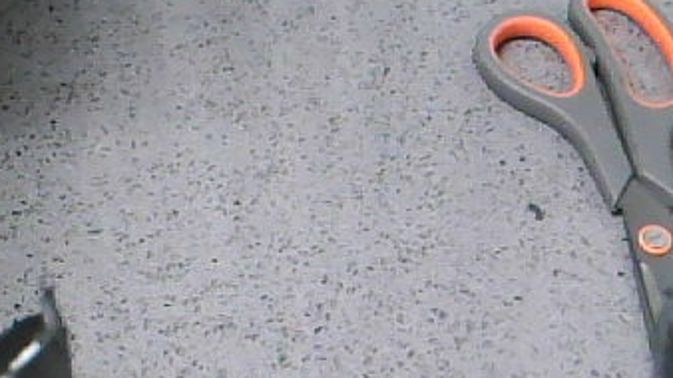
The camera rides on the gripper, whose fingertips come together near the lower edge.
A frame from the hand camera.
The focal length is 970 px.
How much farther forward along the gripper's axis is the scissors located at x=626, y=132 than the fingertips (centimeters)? 21.6 centimeters
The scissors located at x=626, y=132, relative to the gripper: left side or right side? right
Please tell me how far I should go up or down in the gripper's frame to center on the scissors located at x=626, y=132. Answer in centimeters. down 5.6 centimeters
